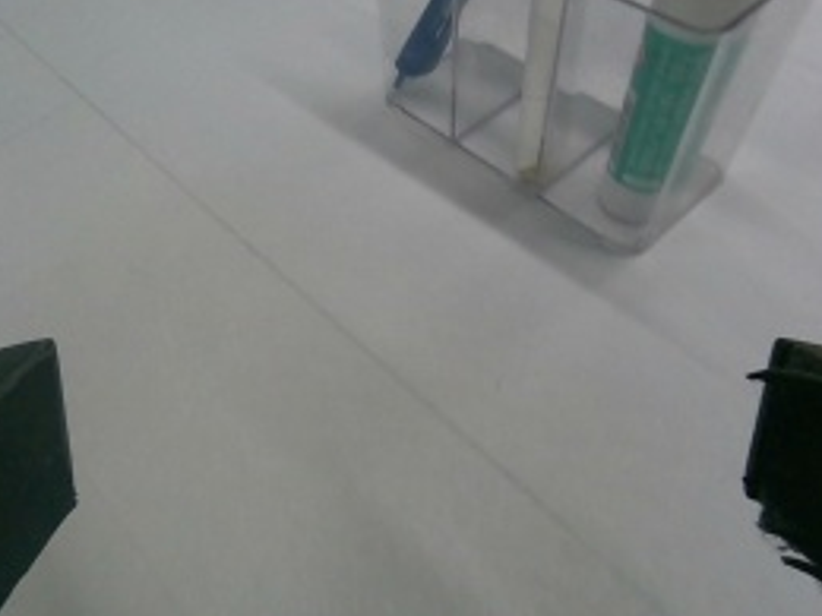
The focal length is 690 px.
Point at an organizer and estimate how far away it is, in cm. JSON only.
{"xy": [583, 55], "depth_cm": 19.4}
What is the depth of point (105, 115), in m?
0.31
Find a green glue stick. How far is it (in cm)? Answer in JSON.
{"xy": [671, 67], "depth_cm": 17.6}
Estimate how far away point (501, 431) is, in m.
0.20
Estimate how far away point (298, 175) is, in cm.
27.4
